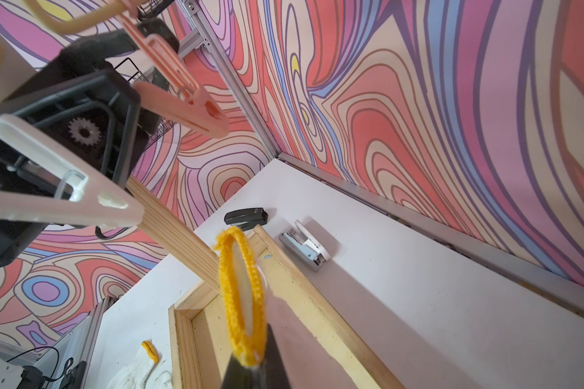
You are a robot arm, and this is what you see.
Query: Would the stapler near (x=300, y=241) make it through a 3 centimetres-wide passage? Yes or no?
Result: no
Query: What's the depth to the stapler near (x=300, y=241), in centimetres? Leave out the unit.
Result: 42.0
